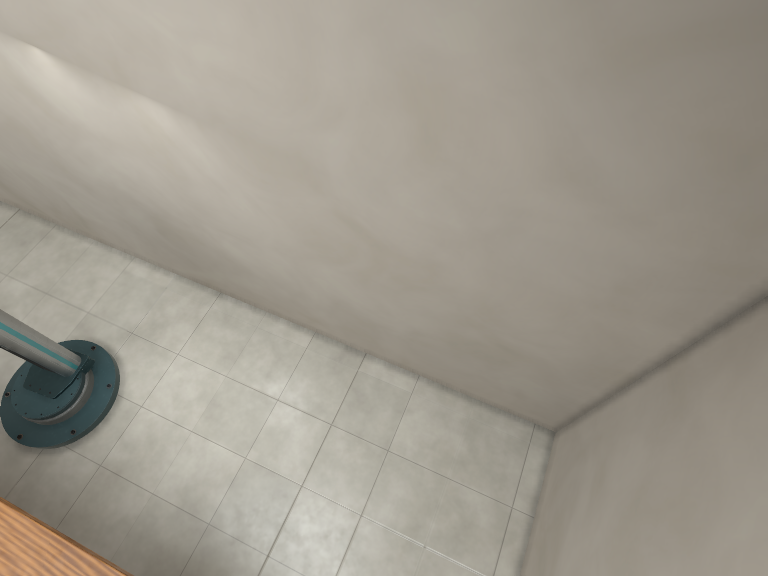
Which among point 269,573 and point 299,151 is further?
point 269,573

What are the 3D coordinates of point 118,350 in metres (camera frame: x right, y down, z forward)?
(-1.398, 0.329, 2.394)

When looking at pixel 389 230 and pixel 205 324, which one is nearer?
pixel 389 230

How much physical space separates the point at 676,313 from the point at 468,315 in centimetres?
62.7

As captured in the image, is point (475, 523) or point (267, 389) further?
point (267, 389)

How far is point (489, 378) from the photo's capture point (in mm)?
1971

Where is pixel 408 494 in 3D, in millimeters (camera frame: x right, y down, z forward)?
(110, 931, 2050)

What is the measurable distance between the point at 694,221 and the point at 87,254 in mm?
2969

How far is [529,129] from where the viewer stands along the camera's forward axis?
873 millimetres

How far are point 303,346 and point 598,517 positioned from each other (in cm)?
153.4

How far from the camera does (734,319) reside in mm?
1054

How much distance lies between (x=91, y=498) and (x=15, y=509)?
0.750m

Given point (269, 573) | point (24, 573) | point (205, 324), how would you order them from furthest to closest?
1. point (205, 324)
2. point (269, 573)
3. point (24, 573)

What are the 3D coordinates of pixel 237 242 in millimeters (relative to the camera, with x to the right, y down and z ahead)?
(-608, -189, 1888)

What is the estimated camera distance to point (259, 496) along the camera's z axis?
80.67 inches

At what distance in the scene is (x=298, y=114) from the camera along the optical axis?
3.620ft

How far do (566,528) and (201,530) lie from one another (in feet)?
4.933

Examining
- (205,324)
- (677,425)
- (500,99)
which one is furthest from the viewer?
(205,324)

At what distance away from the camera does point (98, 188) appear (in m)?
2.032

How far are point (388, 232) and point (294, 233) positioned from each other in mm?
417

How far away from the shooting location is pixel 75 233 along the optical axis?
2764 mm

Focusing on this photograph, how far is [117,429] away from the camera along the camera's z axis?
2196 mm

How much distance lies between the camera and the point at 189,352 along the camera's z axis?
238.6cm
